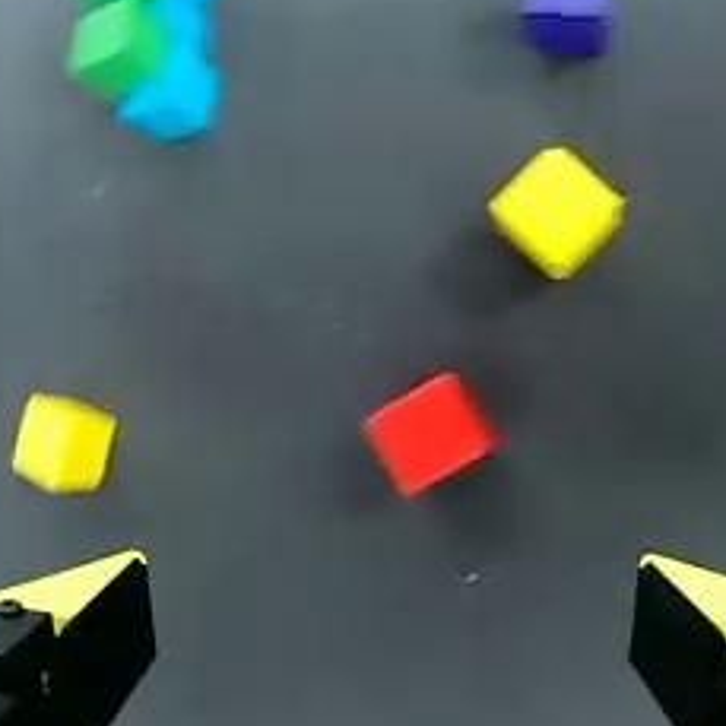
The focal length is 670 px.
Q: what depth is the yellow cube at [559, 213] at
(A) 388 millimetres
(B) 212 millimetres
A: (B)
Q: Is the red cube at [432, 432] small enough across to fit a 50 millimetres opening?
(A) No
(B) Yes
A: (B)
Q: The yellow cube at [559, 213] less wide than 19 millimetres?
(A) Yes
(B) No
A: (B)
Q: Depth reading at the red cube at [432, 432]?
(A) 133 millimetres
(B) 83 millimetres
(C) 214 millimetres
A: (C)
